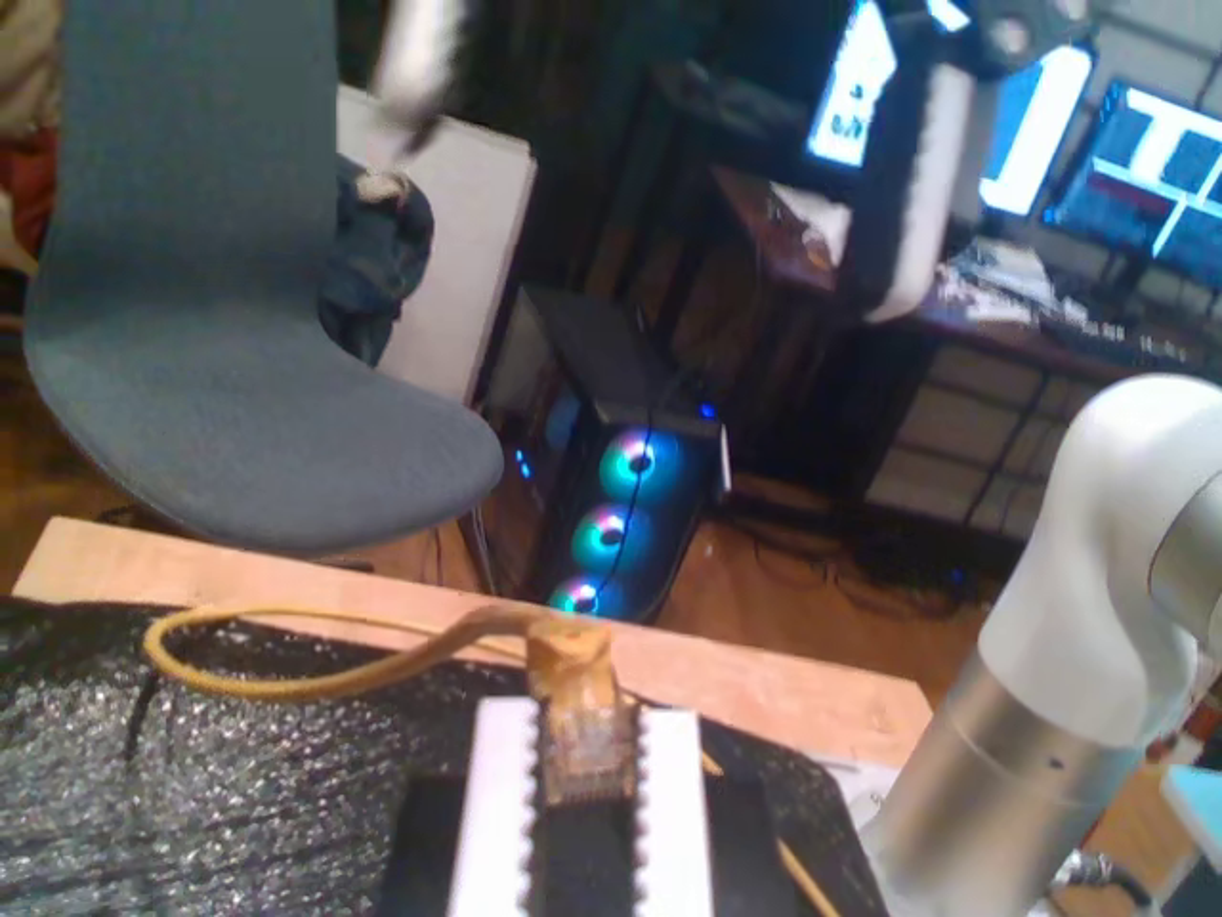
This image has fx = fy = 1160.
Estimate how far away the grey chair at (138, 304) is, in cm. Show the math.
Actual span ≈ 39.7 cm
Opposite edges: (25, 348), (334, 231)
Span in the image = √((334 − 25)² + (348 − 231)²) = 330 px
Depth = focal length × actual span / span in the image = 1160 × 39.7 / 330 = 139.6 cm
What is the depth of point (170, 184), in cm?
124.7
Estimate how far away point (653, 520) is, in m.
1.698
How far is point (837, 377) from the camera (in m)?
2.731
